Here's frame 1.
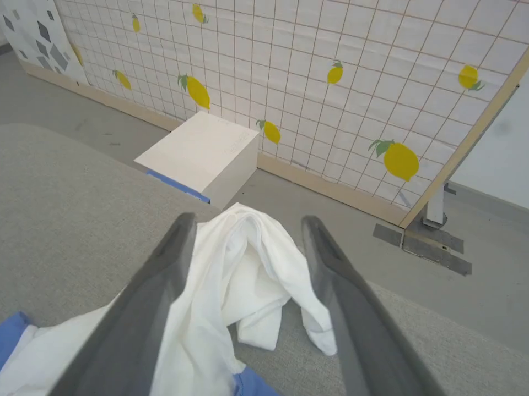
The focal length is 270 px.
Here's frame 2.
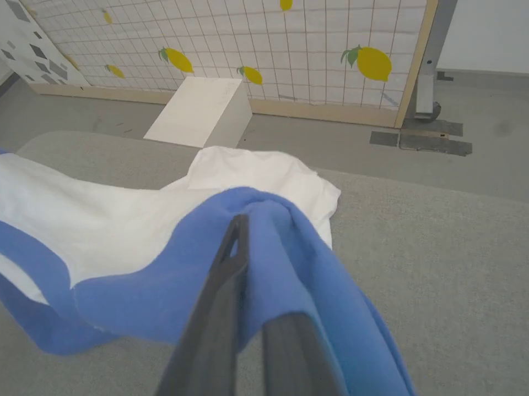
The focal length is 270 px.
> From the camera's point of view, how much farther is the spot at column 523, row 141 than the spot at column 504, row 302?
19.2 in
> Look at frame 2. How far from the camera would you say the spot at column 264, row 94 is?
34.8 in
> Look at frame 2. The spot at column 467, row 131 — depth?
30.8 in
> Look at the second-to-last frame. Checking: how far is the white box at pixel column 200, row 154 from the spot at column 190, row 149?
1.3 in
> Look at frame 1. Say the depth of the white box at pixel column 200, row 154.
28.5 in
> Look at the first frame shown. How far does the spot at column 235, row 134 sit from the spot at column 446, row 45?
20.0 in
